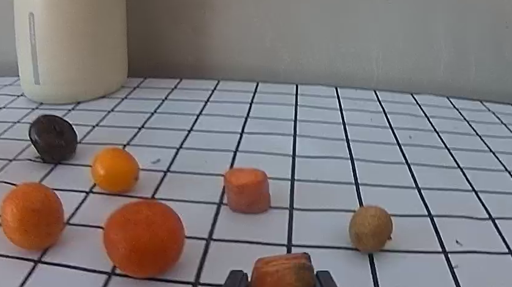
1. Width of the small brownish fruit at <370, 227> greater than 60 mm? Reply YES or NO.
NO
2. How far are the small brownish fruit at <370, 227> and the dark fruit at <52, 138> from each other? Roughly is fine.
249 mm
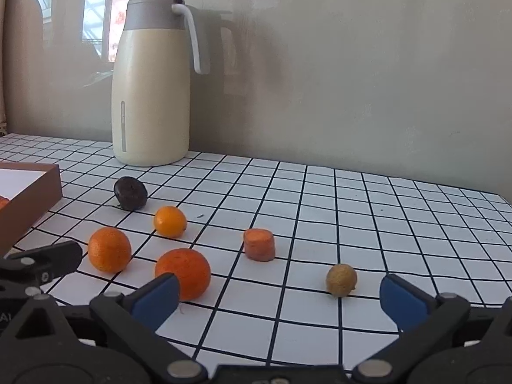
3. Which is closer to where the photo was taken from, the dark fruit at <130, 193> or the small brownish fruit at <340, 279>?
the small brownish fruit
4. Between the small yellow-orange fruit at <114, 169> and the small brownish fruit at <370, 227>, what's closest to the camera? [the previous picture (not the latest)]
the small brownish fruit
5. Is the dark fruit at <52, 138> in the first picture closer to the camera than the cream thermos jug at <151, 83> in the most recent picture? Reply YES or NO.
YES
